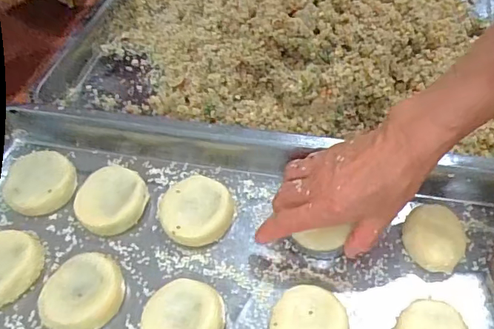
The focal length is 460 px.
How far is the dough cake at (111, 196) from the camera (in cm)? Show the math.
Opposite edges: (73, 200), (148, 200)
Actual span ≈ 6.8 cm
Apparent span = 148 − 73 = 75 px
Depth = focal length × actual span ÷ apparent span = 460 × 6.8 ÷ 75 = 41.7 cm
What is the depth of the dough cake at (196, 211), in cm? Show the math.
Opposite edges: (157, 210), (235, 210)
Actual span ≈ 7.0 cm
Apparent span = 235 − 157 = 78 px
Depth = focal length × actual span ÷ apparent span = 460 × 7.0 ÷ 78 = 41.3 cm
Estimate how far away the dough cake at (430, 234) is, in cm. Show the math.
Opposite edges: (434, 204), (434, 272)
Actual span ≈ 5.8 cm
Apparent span = 272 − 204 = 68 px
Depth = focal length × actual span ÷ apparent span = 460 × 5.8 ÷ 68 = 39.2 cm
